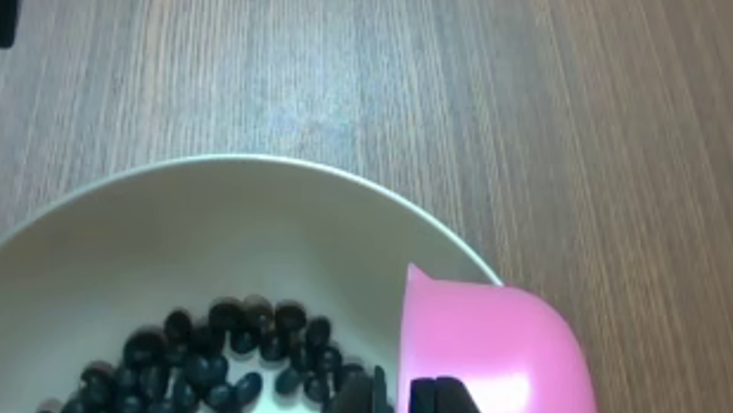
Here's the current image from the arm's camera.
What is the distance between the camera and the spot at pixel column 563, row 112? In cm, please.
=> 37.1cm from the camera.
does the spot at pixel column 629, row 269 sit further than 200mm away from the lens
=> yes
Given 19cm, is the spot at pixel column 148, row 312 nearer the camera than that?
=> no
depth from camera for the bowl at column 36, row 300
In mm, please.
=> Roughly 214mm.
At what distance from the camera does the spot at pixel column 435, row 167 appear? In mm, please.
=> Around 343mm.
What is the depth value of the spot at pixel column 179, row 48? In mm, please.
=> Maybe 340mm.
